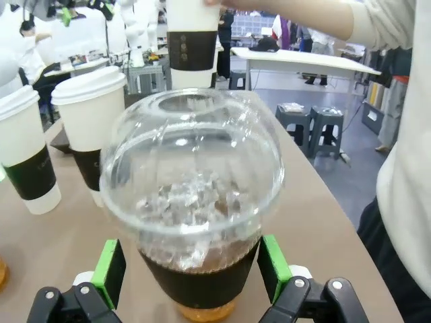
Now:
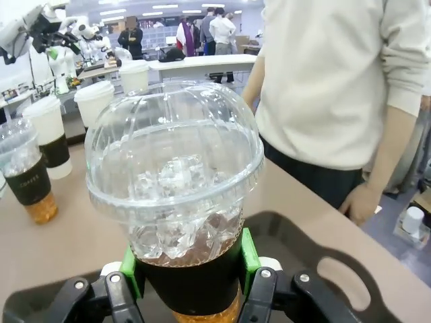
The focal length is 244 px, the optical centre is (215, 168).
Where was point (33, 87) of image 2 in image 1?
[107, 56]
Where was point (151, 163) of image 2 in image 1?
moved
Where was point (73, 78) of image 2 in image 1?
[153, 52]
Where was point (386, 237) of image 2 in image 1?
out of view
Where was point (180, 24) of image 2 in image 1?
[277, 16]
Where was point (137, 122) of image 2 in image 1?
moved
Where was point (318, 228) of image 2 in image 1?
out of view
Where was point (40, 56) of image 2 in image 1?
[118, 25]
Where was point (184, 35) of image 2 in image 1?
[281, 28]
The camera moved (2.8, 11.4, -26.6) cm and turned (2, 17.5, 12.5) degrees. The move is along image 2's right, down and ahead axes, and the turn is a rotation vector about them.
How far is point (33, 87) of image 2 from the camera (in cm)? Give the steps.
Same point in image 1: (107, 56)
Lens distortion: too large to triangulate
Depth by eye ≈ 196.3 cm
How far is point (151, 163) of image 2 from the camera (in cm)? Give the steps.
Same point in image 1: it moved, so can't triangulate
Depth by eye ≈ 8.5 cm
